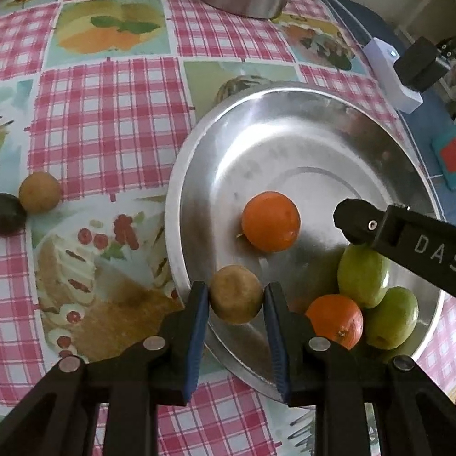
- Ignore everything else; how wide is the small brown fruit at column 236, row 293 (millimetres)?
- The width of the small brown fruit at column 236, row 293 is 25 millimetres.
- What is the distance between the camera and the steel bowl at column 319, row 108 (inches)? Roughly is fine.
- The z-distance from the camera to the steel bowl at column 319, row 108 is 8 inches.
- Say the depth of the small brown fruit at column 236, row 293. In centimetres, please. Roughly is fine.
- The z-distance from the camera to the small brown fruit at column 236, row 293 is 11 centimetres.
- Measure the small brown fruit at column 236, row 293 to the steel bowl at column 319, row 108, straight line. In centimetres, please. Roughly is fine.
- The distance from the small brown fruit at column 236, row 293 to the steel bowl at column 319, row 108 is 17 centimetres.
